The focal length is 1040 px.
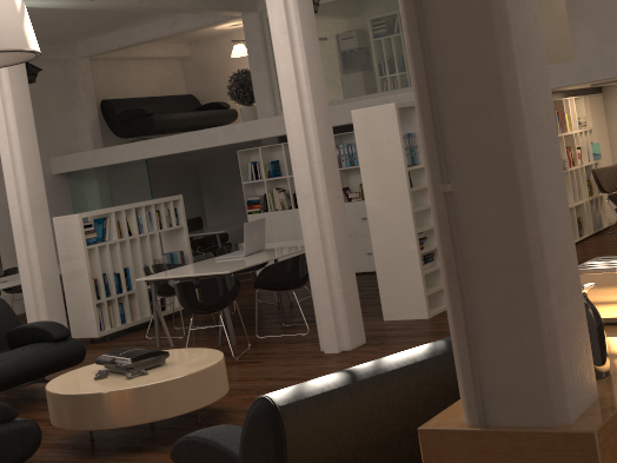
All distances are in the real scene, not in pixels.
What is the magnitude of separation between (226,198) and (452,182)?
2155cm

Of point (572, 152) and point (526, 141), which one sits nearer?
point (526, 141)

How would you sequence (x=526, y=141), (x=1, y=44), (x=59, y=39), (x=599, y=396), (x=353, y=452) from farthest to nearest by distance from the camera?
(x=59, y=39)
(x=1, y=44)
(x=353, y=452)
(x=599, y=396)
(x=526, y=141)

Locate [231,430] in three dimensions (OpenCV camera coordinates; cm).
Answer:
(-43, 110, 585)

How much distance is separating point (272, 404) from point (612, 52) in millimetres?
13023

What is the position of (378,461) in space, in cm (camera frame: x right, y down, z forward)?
(36, 119, 552)

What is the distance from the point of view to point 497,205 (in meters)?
3.78

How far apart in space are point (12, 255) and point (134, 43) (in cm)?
491

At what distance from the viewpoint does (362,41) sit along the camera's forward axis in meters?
18.4

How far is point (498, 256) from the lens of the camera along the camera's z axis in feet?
12.5

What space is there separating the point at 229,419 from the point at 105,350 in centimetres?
538

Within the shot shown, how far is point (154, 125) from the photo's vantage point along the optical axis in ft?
71.7

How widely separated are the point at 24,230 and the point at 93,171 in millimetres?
7292

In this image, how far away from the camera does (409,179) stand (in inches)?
511

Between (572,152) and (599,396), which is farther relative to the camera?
(572,152)

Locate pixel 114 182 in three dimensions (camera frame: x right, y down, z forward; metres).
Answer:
(-3.95, -1.01, 21.14)

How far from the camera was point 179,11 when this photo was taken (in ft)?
58.0

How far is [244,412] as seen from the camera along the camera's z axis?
9.67m

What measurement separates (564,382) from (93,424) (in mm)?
5763

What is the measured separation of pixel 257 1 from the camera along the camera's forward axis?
1927cm

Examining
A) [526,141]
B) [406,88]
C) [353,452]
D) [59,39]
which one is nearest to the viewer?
[526,141]

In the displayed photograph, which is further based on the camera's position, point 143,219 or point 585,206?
point 585,206

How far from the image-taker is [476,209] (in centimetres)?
383
